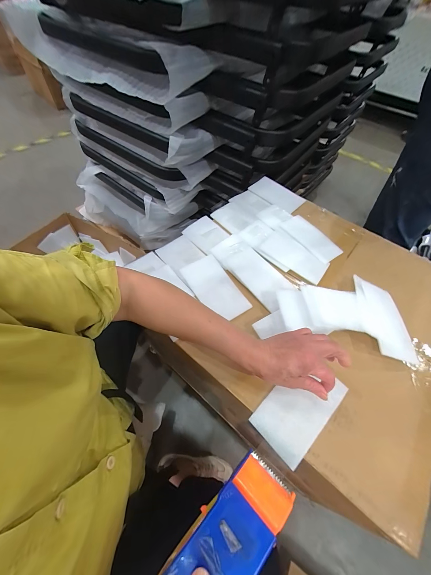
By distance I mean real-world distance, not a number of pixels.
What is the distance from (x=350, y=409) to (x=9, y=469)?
390 millimetres

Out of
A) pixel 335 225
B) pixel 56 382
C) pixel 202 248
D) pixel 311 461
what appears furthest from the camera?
pixel 335 225

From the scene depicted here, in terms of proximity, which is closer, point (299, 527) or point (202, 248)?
point (202, 248)

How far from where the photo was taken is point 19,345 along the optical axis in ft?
0.551

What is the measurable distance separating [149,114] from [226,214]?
354 millimetres

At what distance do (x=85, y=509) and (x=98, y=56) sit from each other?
93.0 cm

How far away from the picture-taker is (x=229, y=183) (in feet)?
2.518

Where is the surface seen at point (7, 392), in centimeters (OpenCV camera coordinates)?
(-14.9, 7.6, 16.1)

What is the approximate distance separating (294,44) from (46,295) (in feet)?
2.139

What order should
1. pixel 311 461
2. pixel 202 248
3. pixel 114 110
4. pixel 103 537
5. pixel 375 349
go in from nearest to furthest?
pixel 103 537 < pixel 311 461 < pixel 375 349 < pixel 202 248 < pixel 114 110

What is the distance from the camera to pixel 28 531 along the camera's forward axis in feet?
0.506

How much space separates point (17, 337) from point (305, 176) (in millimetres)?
1347

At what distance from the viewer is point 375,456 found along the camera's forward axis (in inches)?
11.96

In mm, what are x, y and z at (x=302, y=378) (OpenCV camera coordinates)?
(112, 116, 288)

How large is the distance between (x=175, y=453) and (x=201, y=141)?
3.065 feet

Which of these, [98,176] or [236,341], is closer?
[236,341]

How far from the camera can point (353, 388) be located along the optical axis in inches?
13.76

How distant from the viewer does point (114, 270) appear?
0.251 m

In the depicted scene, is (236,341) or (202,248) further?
(202,248)

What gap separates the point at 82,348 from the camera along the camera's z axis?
0.721ft

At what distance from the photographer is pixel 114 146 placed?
0.772m

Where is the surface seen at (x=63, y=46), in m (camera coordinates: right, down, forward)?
(-0.439, -0.695, 0.647)

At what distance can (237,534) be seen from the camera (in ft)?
0.666
